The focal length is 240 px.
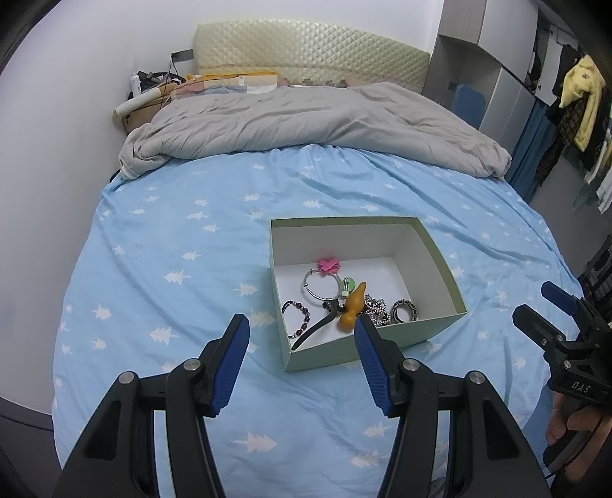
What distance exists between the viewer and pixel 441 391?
60 millimetres

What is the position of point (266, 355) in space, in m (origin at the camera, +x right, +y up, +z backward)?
(-0.047, -0.135, -0.303)

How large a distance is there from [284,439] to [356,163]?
0.67 metres

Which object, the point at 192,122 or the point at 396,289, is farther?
the point at 192,122

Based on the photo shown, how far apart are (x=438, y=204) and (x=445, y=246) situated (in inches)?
5.93

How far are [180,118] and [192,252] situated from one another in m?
0.55

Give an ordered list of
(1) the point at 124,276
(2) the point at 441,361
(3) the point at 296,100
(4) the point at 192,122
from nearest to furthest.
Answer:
1. (2) the point at 441,361
2. (1) the point at 124,276
3. (4) the point at 192,122
4. (3) the point at 296,100

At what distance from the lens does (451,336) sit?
33.3 cm

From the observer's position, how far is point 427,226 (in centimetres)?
50.1

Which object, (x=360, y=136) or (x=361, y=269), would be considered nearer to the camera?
(x=361, y=269)

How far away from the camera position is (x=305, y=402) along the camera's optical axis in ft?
0.88

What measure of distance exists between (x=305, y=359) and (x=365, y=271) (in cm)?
22.1

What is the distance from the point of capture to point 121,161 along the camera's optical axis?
1.633 ft

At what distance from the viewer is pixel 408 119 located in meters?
0.90

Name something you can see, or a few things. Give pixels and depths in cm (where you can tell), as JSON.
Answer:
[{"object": "pink bow", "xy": [329, 265], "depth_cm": 38.9}, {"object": "grey duvet", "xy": [306, 118], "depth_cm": 63.4}, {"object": "bead chain", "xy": [376, 308]}, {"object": "silver bangle", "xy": [323, 285]}, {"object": "quilted headboard", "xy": [306, 57], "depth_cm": 119.6}, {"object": "beaded bracelet", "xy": [300, 316]}]

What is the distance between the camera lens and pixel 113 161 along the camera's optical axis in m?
1.00

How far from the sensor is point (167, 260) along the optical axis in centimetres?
38.0

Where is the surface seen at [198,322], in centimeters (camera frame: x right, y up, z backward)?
(-15.3, -9.7, -32.1)
